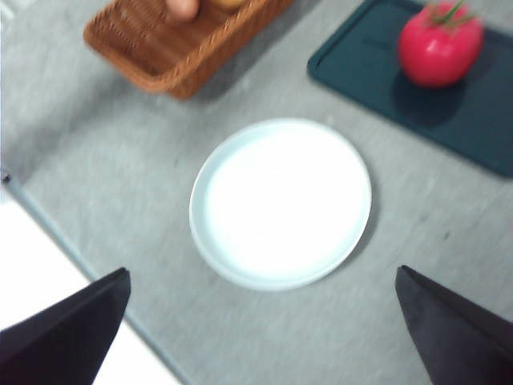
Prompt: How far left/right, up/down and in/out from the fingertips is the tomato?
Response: The fingertips need to go 16.7 centimeters right, 7.5 centimeters up and 26.5 centimeters forward.

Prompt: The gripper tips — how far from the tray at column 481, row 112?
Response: Around 34.7 centimeters, I'd say.

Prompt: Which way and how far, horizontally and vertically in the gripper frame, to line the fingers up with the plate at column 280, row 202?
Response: In the gripper's frame, pointing the fingers straight at the plate at column 280, row 202 calls for a shift of 1.9 centimeters right and 7.6 centimeters down.

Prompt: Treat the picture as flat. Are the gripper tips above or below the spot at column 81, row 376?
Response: The gripper tips appear above the spot at column 81, row 376 in the picture.

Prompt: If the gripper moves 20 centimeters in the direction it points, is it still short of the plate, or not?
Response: Yes

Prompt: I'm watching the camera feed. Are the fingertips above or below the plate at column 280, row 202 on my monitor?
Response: In the camera image, the fingertips are below the plate at column 280, row 202.

